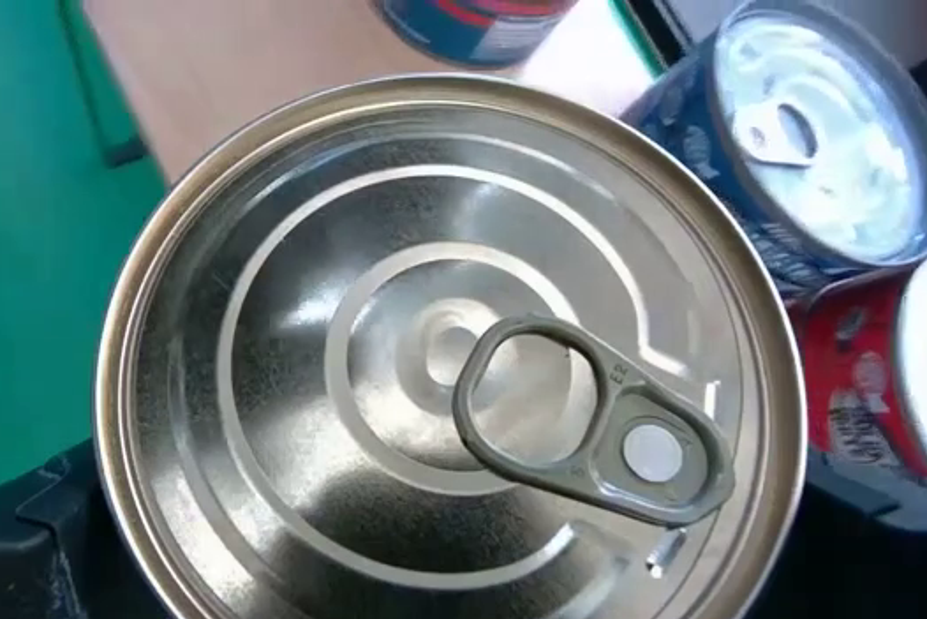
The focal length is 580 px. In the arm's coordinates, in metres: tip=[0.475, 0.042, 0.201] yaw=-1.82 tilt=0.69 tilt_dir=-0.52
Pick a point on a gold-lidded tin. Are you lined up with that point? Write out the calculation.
Gold-lidded tin: at (455, 369)
Spot straight below the gripper: (437, 415)
Offset right in the picture ≈ -0.006 m, ignoring height (the point only appears right of the landing spot because of the viewpoint)
Offset up in the picture ≈ 0.003 m
Picture right, in the arm's axes = (cos(yaw), sin(yaw)) = (cos(-1.82), sin(-1.82)) = (-0.247, -0.969)
Picture up, in the arm's axes = (-sin(yaw), cos(yaw)) = (0.969, -0.247)
Move = offset right * picture right + offset up * picture up = -0.006 * (-0.247, -0.969) + 0.003 * (0.969, -0.247) = (0.004, 0.005) m
Target = tip + move = (0.475, 0.042) + (0.004, 0.005) = (0.479, 0.047) m
Length of the move = sqrt(0.004^2 + 0.005^2) = 0.006 m
Lined up (within 0.02 m)? 0.006 < 0.02, so yes
